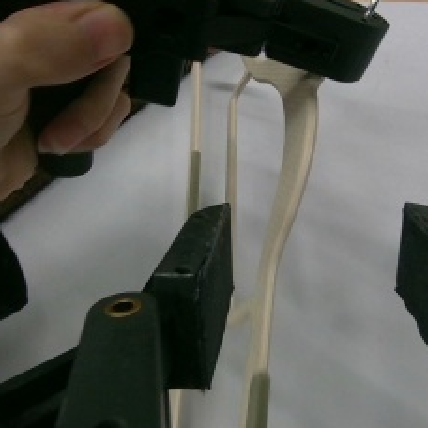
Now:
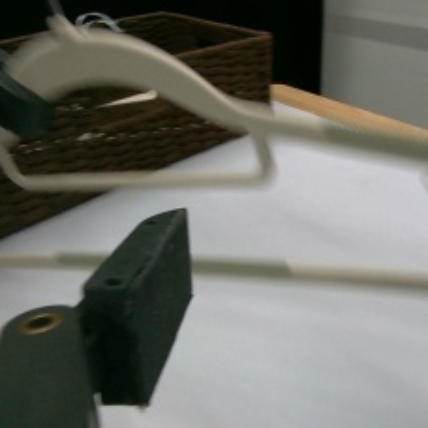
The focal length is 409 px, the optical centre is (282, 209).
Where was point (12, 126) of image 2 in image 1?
moved
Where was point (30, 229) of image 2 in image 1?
[4, 226]
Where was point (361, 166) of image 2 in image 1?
hidden
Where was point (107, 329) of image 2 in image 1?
on the gripper
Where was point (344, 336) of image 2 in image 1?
hidden
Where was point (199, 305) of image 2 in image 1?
hidden
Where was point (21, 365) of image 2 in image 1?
on the gripper
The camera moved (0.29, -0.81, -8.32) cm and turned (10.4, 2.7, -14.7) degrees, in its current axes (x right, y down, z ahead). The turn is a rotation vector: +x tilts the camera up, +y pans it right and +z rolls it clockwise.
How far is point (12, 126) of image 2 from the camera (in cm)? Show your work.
In image 1: it moved, so can't triangulate
Estimated depth ≈ 18.8 cm
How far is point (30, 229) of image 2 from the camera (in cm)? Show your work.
In image 1: (4, 226)
Lens distortion: small
With the camera's turn undone = (4, 226) rotated by (-10.4, -2.7, 14.7) degrees = (-32, 225)
Disparity in x = -32 - 30 = -62 px
Pixels from centre = -32 - 282 = -314 px
Depth = (focal length * move right - pixels from centre * move ahead) / disparity = (409 * 0.29 - (-314) * (-8.32)) / (-62) = (118.61 - 2612.48) / (-62) = -2493.87 / (-62) = 40.2 cm
